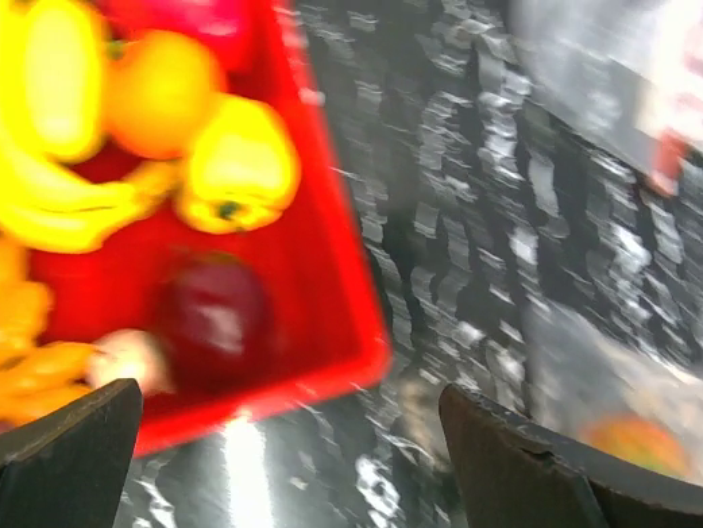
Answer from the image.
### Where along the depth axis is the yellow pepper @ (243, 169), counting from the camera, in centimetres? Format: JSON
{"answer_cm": 32.7}

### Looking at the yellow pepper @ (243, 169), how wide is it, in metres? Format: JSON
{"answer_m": 0.072}

